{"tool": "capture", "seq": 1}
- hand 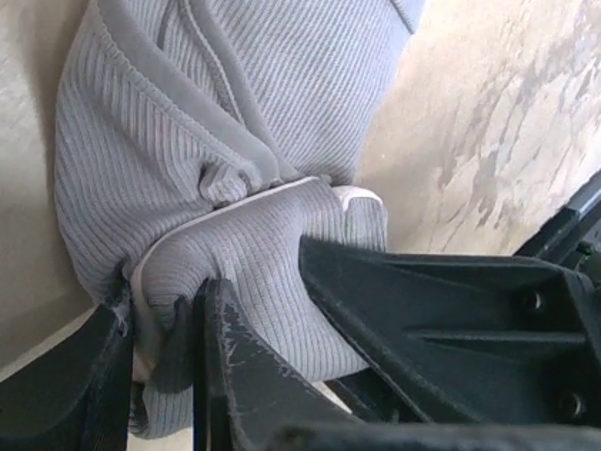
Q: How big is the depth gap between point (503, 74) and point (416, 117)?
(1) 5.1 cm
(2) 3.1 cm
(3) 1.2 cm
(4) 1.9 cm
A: (1) 5.1 cm
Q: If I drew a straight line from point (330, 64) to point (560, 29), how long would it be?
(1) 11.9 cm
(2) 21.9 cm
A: (2) 21.9 cm
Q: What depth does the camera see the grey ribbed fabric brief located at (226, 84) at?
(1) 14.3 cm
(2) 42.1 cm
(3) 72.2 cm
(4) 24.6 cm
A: (1) 14.3 cm
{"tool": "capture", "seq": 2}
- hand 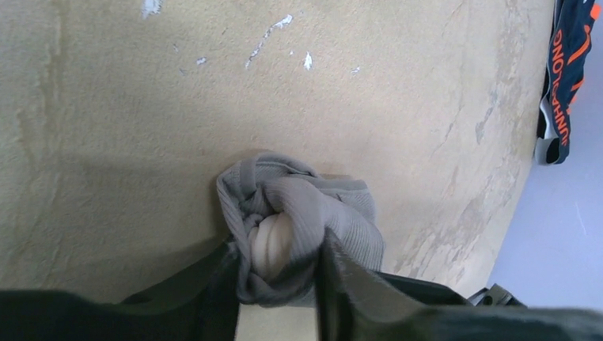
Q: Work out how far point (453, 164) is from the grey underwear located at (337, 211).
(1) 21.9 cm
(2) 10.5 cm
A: (1) 21.9 cm
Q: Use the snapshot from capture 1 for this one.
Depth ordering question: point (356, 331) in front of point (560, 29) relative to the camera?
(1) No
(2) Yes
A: (2) Yes
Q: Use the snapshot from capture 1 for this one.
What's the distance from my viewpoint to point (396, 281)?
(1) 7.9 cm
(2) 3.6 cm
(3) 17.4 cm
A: (3) 17.4 cm
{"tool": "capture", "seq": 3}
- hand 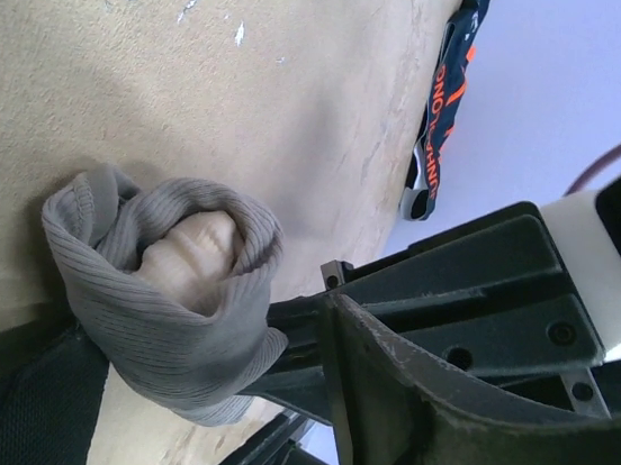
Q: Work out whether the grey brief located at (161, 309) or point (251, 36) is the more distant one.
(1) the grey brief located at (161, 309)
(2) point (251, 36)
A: (2) point (251, 36)
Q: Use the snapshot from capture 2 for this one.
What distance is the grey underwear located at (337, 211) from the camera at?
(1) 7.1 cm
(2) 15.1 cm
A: (2) 15.1 cm
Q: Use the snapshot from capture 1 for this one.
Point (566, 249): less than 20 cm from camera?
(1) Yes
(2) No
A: (2) No
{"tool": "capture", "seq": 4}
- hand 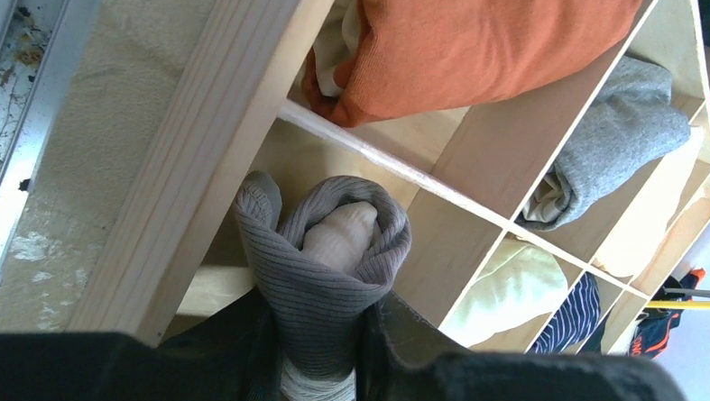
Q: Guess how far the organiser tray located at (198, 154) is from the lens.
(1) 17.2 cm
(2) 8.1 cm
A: (2) 8.1 cm
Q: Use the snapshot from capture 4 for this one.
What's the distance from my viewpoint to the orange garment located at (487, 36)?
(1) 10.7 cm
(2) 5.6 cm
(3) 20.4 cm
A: (1) 10.7 cm
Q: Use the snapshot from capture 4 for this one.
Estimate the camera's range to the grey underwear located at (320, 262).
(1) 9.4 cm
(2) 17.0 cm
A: (1) 9.4 cm
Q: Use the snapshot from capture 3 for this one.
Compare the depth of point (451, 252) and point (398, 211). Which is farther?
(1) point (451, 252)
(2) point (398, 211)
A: (2) point (398, 211)
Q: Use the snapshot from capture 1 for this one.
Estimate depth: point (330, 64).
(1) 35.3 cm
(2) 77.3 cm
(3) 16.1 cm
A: (3) 16.1 cm
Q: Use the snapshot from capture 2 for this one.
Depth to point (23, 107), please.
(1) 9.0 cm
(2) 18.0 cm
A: (1) 9.0 cm
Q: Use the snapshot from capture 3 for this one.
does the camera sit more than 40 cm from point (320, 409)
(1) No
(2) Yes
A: (1) No
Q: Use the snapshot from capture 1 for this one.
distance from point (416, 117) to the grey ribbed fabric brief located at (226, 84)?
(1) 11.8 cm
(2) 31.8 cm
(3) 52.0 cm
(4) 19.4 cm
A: (1) 11.8 cm
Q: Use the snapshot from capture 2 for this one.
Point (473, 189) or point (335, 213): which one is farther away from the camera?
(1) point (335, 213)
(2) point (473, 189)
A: (2) point (473, 189)
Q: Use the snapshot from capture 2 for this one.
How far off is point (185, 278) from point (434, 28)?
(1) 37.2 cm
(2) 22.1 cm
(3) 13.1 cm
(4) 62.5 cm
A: (2) 22.1 cm
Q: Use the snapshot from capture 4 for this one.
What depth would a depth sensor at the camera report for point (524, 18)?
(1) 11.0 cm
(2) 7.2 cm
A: (1) 11.0 cm
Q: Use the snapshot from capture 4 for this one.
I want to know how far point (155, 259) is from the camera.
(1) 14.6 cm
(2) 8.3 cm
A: (2) 8.3 cm
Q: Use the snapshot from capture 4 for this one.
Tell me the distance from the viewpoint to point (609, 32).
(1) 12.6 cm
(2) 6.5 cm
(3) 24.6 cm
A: (1) 12.6 cm
